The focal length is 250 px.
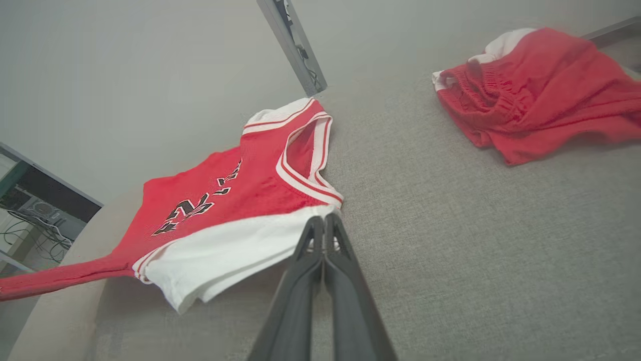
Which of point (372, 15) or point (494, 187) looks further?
point (372, 15)

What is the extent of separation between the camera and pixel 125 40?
63.7 cm

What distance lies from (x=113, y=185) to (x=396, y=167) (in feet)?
3.733

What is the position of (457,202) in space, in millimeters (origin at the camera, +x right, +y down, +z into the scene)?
(125, 2, 221)

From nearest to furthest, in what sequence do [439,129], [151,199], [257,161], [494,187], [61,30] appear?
[494,187] → [439,129] → [257,161] → [151,199] → [61,30]

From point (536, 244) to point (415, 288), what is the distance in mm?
94

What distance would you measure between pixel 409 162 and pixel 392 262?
11.4 cm

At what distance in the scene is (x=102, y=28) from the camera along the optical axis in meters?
0.614

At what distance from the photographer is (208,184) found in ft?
1.332

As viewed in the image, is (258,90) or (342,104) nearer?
(342,104)

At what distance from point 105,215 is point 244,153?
0.518 metres

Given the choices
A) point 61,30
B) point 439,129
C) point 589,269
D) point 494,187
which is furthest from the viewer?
point 61,30

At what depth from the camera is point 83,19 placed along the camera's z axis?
594 millimetres

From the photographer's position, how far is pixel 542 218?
0.186 m

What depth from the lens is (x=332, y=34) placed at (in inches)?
26.12

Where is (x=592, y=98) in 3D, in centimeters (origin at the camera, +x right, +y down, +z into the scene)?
(23.7, -8.9, 20.2)

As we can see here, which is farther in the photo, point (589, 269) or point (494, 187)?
point (494, 187)

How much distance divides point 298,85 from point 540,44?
0.623m

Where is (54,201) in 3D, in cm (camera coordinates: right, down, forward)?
(-155.5, 0.9, 138.9)

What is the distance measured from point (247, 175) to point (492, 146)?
298 mm

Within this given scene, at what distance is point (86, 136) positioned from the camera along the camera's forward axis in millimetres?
814

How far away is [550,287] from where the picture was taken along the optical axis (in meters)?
0.163

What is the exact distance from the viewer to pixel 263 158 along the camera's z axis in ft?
1.181
